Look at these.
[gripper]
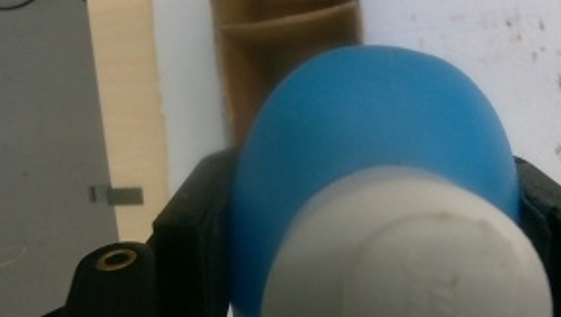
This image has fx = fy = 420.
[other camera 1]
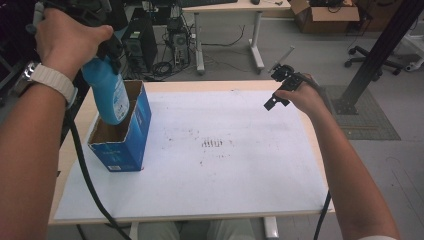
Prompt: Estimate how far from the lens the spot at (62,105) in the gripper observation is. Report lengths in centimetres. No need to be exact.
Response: 124 cm

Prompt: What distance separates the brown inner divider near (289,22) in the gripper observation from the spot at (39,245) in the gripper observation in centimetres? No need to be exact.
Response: 129 cm

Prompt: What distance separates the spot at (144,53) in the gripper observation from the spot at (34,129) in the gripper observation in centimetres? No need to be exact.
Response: 94 cm

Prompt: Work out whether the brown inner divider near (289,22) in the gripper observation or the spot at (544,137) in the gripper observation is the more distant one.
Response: the spot at (544,137) in the gripper observation

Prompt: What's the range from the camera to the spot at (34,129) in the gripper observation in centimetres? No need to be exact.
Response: 126 cm

